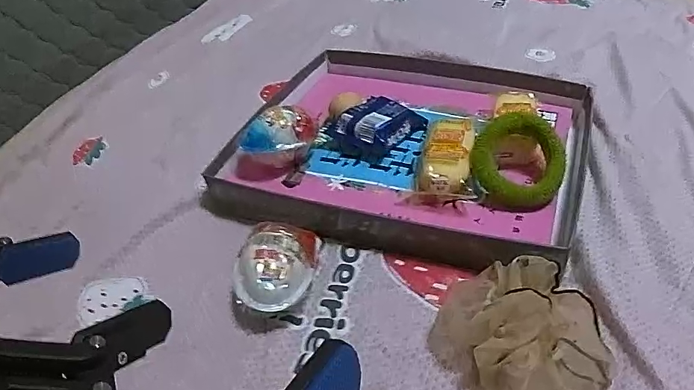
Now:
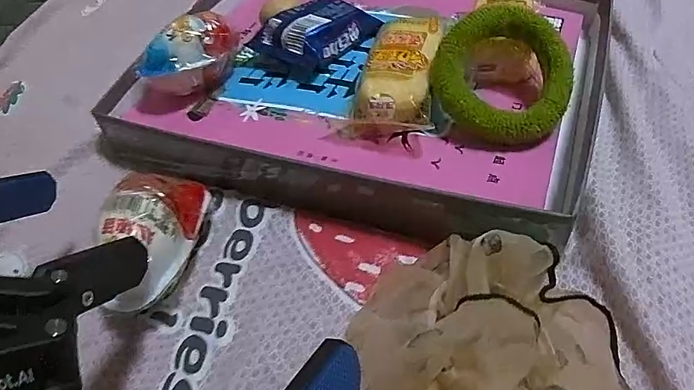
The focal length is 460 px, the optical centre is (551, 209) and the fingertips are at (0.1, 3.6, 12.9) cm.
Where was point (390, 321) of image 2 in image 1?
[459, 309]
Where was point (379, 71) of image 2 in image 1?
[434, 158]
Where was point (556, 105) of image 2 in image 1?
[555, 180]
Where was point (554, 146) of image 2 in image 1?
[555, 206]
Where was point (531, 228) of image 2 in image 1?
[543, 255]
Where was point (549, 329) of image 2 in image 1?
[557, 309]
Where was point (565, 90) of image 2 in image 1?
[561, 169]
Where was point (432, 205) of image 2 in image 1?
[478, 246]
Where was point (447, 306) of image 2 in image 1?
[498, 296]
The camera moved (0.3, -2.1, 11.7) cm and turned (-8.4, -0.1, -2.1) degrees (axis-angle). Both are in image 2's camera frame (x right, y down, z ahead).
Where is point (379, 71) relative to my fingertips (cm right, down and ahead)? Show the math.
In image 1: (434, 158)
Lens distortion: too large to triangulate
Depth by eye ≈ 21.8 cm
Right of the camera ≈ -8.9 cm
Down from the camera ≈ -7.1 cm
Offset = (right, down, depth) − fingertips = (-8.9, -7.1, 21.8) − (0.1, 3.6, 12.9) = (-9.0, -10.7, 8.9) cm
Between the fingers? no
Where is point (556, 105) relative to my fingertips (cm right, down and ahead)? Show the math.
In image 1: (555, 180)
Lens distortion: small
Corrected for the turn = (555, 180) rotated by (8.4, 0.1, 2.1) degrees = (558, 111)
Disparity in y = 111 − 105 = 6 px, too small to triangulate
Depth by eye ≈ 22.9 cm
Right of the camera = (x − centre x) × depth ÷ focal length = (556 − 551) × 22.9 ÷ 460 = 0.2 cm
Down from the camera = (y − centre y) × depth ÷ focal length = (105 − 209) × 22.9 ÷ 460 = -5.2 cm
Offset = (right, down, depth) − fingertips = (0.2, -5.2, 22.9) − (0.1, 3.6, 12.9) = (0.1, -8.8, 10.0) cm
Between the fingers? no
